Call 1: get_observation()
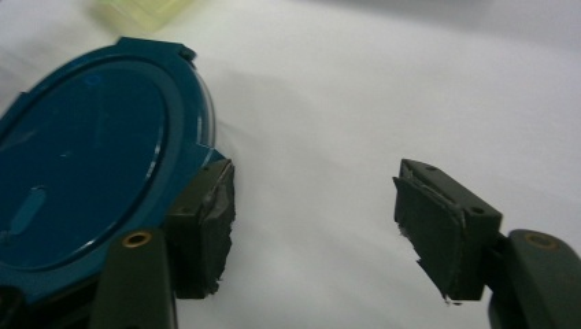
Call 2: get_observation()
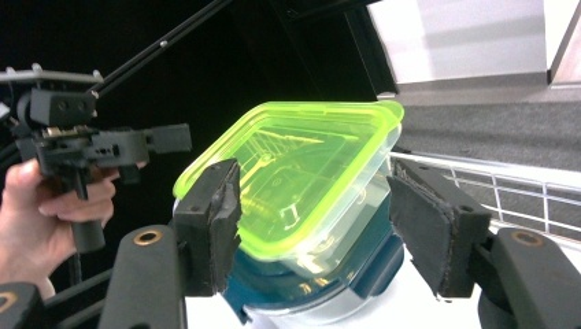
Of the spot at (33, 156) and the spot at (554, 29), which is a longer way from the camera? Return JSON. {"answer": "spot at (554, 29)"}
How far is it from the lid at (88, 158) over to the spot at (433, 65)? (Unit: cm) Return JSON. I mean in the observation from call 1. {"answer_cm": 20.4}
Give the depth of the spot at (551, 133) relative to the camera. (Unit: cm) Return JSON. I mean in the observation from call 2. {"answer_cm": 116.9}
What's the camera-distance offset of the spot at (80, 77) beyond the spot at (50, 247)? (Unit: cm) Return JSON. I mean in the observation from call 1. {"answer_cm": 4.2}
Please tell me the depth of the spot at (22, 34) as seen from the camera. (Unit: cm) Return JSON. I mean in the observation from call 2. {"answer_cm": 86.7}
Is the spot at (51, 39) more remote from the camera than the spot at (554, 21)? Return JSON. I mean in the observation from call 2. {"answer": false}
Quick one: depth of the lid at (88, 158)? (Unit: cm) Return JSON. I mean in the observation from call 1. {"answer_cm": 14.1}
